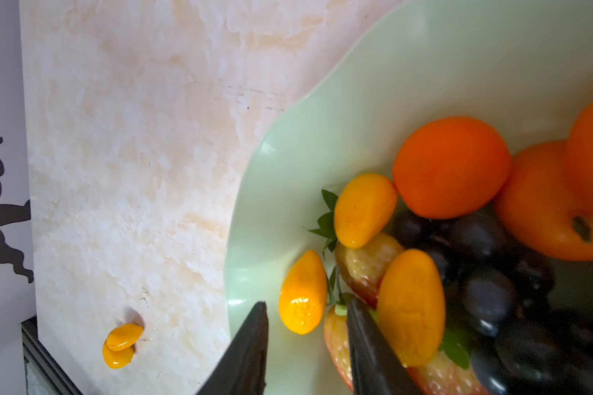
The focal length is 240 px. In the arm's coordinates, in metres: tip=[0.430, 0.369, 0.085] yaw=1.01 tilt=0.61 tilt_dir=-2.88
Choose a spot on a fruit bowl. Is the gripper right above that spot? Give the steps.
Fruit bowl: at (457, 45)
Spot straight below the gripper: (321, 291)
Gap right in the image ≈ 0.048 m
Gap up in the image ≈ 0.089 m
Image right, in the arm's axes = (cos(yaw), sin(yaw)) = (cos(1.01), sin(1.01)) = (0.532, 0.847)
Image up, in the arm's axes = (-sin(yaw), cos(yaw)) = (-0.847, 0.532)
Move = gap right × image right + gap up × image up = 0.048 × (0.532, 0.847) + 0.089 × (-0.847, 0.532) = (-0.050, 0.088) m
Target = tip + move = (0.430, 0.369) + (-0.050, 0.088) = (0.380, 0.457) m
Length of the move = √((-0.050)² + 0.088²) = 0.101 m
Lined up (within 0.02 m)? 0.101 ≥ 0.02, so no
